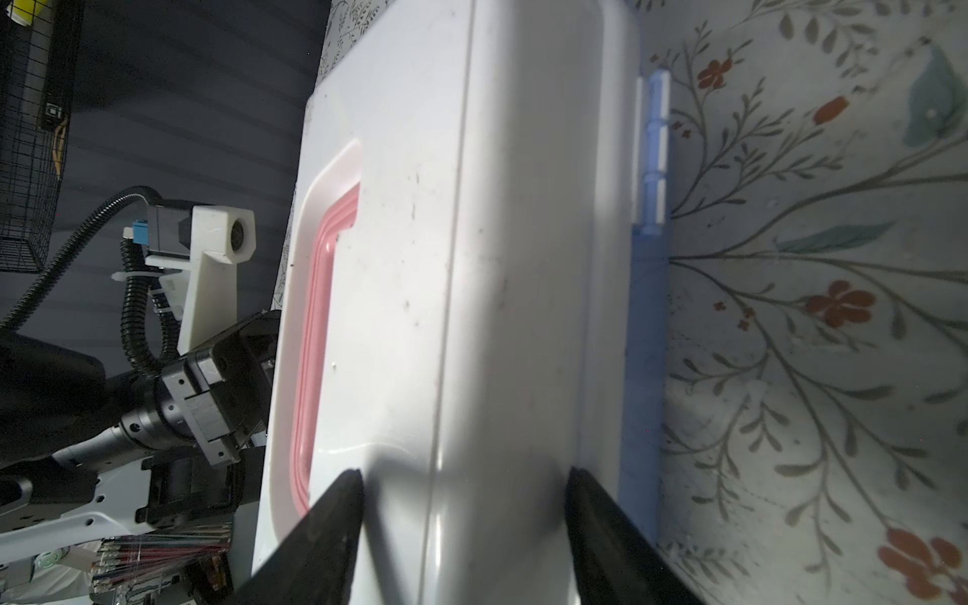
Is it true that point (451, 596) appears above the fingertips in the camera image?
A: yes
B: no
B
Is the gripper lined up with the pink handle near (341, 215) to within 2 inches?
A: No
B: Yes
A
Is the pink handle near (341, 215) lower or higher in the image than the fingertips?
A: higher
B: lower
A
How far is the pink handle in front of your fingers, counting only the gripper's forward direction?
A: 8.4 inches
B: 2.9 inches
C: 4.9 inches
B
